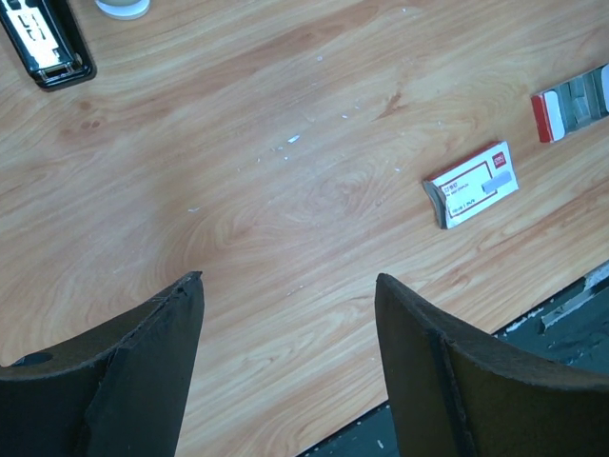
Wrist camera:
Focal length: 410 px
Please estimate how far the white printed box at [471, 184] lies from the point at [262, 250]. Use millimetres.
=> 158 mm
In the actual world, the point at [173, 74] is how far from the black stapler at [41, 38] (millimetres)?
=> 70 mm
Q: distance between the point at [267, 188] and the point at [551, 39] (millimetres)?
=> 247 mm
